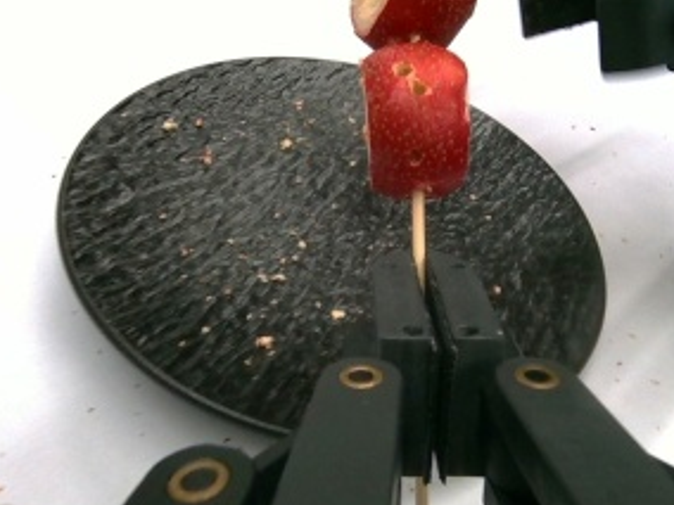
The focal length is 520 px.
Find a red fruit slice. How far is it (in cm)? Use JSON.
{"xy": [411, 69], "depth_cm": 9.2}
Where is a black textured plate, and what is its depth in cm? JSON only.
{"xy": [226, 226], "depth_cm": 19.4}
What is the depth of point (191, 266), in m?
0.175
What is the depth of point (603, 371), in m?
0.202
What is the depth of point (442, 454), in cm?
8.1
